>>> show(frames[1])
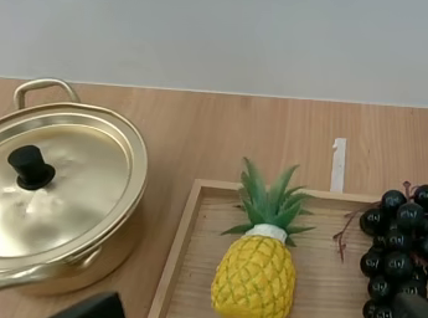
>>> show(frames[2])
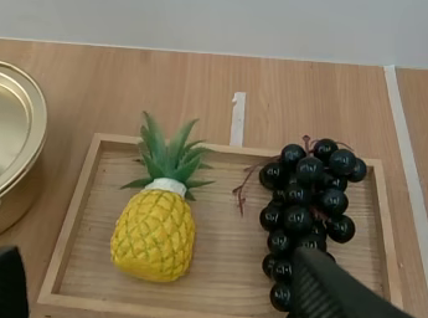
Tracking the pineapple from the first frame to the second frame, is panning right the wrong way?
yes

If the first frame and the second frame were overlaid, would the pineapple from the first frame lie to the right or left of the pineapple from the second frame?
right

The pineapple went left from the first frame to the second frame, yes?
yes

